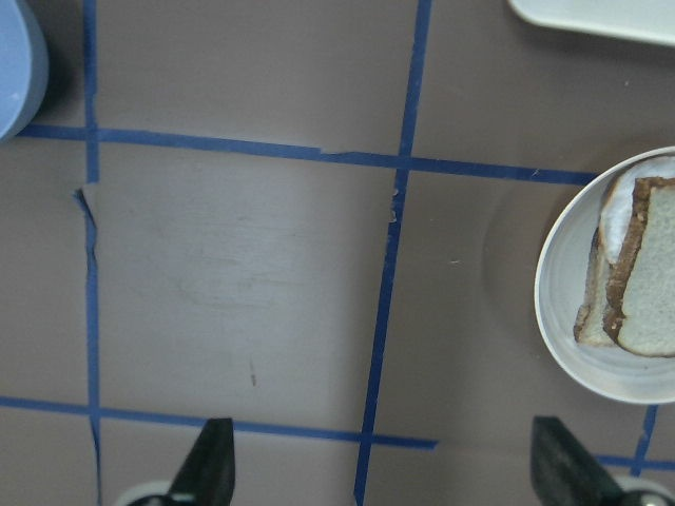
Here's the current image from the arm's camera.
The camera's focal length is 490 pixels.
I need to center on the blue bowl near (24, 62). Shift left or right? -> left
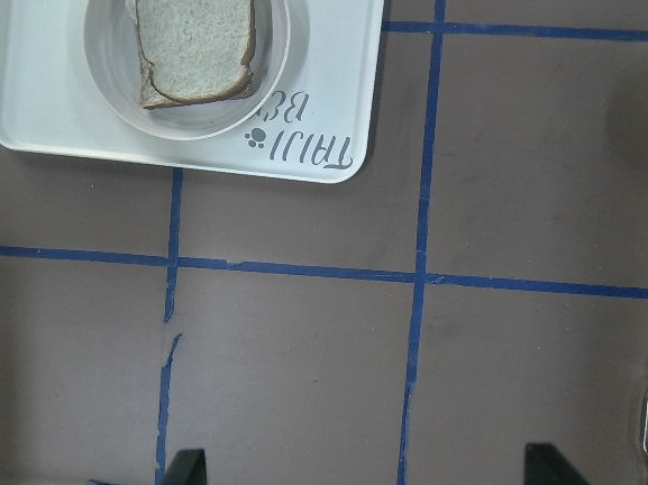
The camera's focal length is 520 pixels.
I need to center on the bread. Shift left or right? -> left
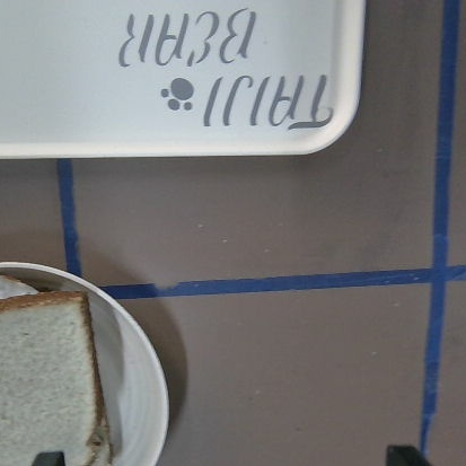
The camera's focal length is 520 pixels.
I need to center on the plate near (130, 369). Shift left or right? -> left
